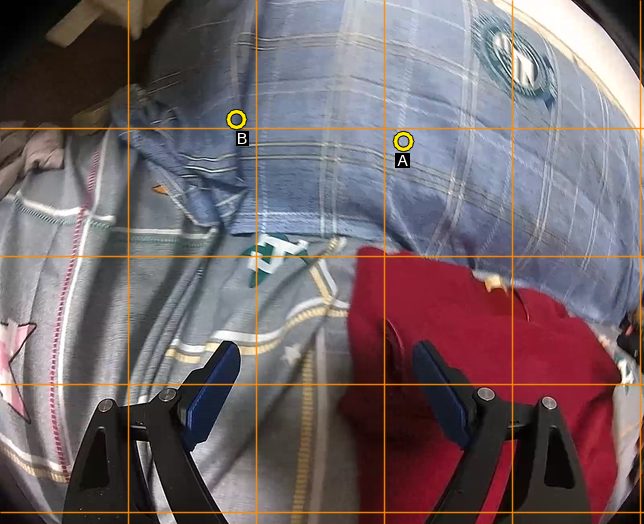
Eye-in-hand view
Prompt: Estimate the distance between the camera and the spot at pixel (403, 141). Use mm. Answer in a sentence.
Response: Its depth is about 245 millimeters.

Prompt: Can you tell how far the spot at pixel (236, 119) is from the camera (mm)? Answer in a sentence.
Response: That's 237 millimeters.

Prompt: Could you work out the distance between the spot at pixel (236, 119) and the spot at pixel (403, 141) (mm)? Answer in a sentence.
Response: I'd say 191 millimeters.

